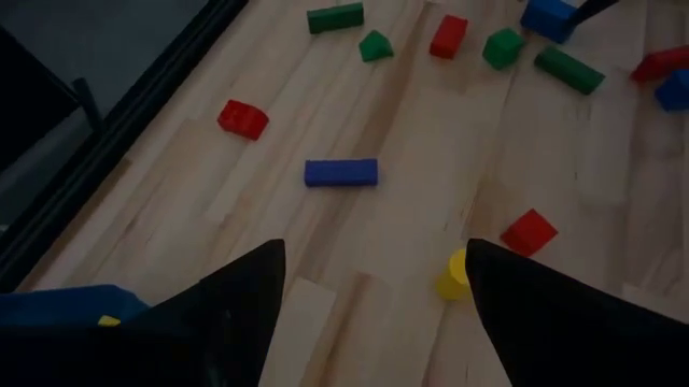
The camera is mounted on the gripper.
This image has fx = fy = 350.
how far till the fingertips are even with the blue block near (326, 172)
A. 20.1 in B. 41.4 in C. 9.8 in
C. 9.8 in
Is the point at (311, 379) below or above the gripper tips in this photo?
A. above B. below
B. below
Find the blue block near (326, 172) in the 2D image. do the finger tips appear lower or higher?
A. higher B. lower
B. lower
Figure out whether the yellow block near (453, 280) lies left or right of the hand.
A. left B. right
B. right
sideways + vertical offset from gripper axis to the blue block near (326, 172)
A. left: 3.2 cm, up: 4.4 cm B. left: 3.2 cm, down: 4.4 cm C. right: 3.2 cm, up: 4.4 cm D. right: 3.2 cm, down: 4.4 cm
B. left: 3.2 cm, down: 4.4 cm
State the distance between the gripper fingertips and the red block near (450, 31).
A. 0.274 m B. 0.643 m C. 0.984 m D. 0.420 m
D. 0.420 m
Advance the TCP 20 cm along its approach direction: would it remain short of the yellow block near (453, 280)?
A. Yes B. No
B. No
